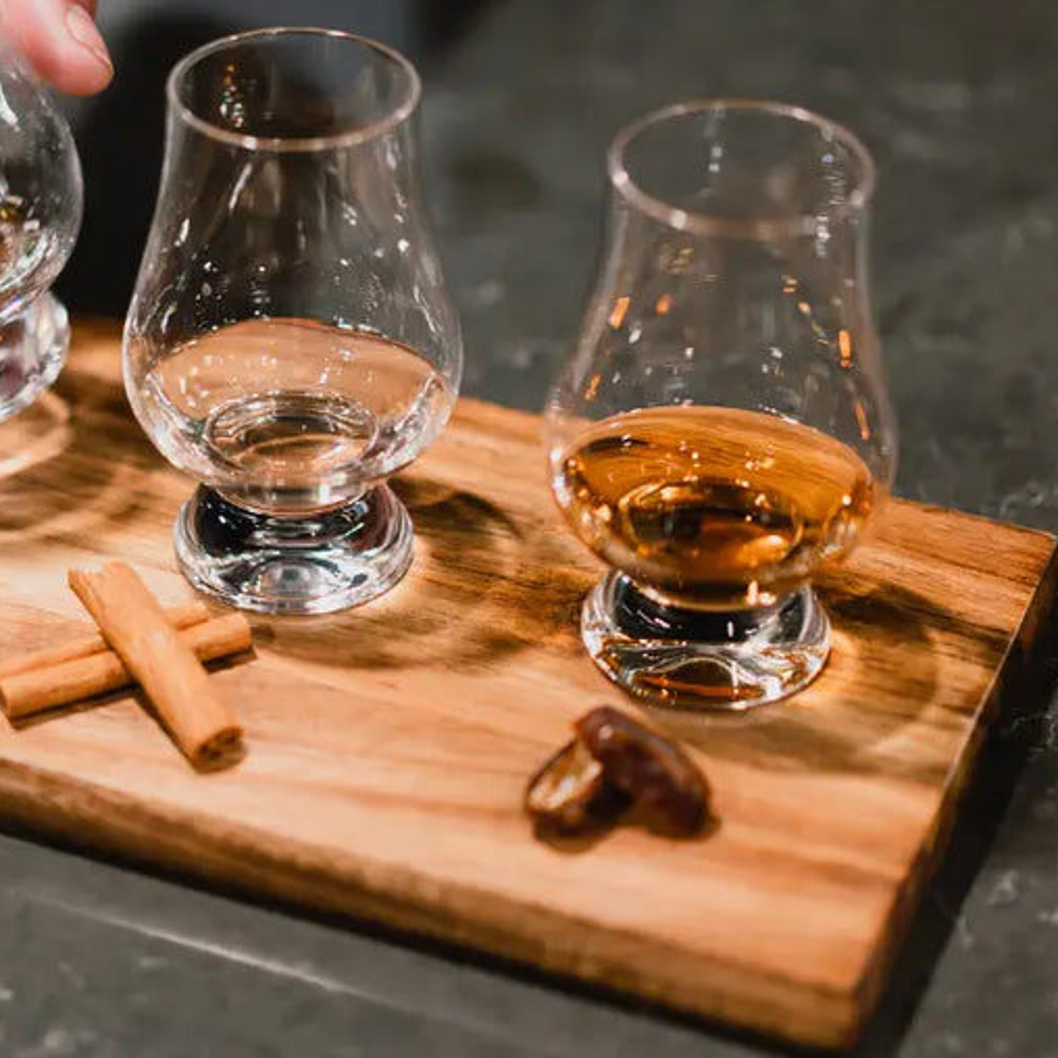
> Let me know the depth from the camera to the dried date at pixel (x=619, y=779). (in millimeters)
approximately 618mm
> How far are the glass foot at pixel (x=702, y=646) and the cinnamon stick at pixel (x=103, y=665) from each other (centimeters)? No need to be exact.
approximately 12cm
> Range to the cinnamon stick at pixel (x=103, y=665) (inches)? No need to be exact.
approximately 26in
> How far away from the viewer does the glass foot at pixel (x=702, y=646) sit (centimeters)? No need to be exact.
approximately 66cm
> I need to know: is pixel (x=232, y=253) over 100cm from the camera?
no
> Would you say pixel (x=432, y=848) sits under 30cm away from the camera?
no
